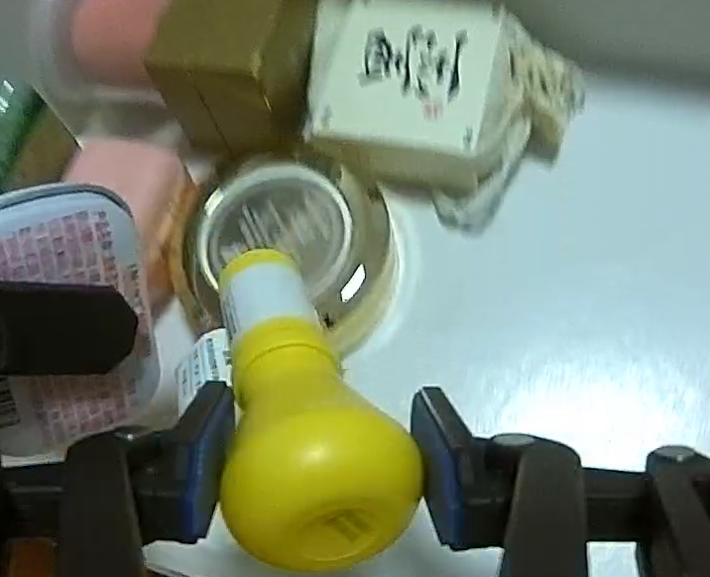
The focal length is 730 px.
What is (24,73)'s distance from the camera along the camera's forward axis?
9.93 inches

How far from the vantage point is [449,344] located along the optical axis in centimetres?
24.2

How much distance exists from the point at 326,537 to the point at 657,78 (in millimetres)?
223

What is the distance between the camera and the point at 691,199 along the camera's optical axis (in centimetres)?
24.5

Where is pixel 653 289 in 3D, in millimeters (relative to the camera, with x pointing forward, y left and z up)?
(237, -101, -2)

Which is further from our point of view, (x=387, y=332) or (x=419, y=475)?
(x=387, y=332)

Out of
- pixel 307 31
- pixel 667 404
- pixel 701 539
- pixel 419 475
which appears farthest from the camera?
pixel 307 31

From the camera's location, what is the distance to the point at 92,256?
14.4 centimetres

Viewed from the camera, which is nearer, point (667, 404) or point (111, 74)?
point (667, 404)

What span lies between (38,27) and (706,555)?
27.5 centimetres

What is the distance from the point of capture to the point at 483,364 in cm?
23.9

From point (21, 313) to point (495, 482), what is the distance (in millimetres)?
84

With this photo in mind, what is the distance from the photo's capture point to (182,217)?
24.2 cm

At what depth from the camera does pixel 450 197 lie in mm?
254

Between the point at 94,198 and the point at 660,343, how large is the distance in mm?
180

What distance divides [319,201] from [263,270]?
7.2 cm

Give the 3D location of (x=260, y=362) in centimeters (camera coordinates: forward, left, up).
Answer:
(14.0, 1.8, -1.4)

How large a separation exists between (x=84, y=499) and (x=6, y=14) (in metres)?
0.219

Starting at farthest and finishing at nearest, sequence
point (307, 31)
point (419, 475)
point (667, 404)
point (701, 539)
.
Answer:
1. point (307, 31)
2. point (667, 404)
3. point (419, 475)
4. point (701, 539)

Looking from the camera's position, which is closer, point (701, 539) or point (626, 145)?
point (701, 539)

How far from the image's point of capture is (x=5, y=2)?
0.232 metres

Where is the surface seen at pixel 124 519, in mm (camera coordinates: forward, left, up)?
(76, 25, -26)

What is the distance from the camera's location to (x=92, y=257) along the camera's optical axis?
0.144m
